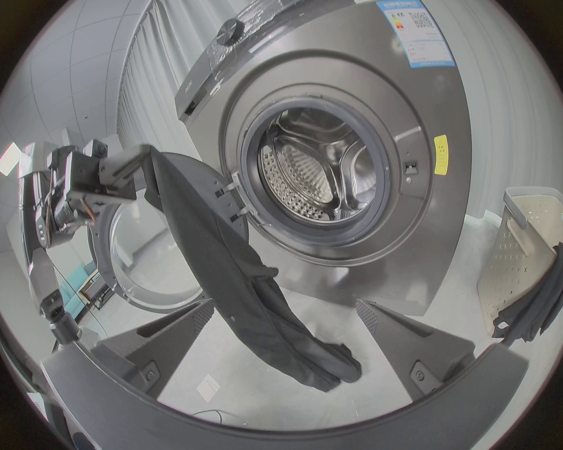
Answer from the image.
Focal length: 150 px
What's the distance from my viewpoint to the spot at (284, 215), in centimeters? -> 43.9 centimeters
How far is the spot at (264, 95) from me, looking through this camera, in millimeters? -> 224 millimeters
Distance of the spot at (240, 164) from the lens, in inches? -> 13.6 inches
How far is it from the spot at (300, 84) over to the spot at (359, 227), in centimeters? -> 27.7 centimeters
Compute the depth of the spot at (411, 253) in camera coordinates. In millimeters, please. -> 241 millimeters
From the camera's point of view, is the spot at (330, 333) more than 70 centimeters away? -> no
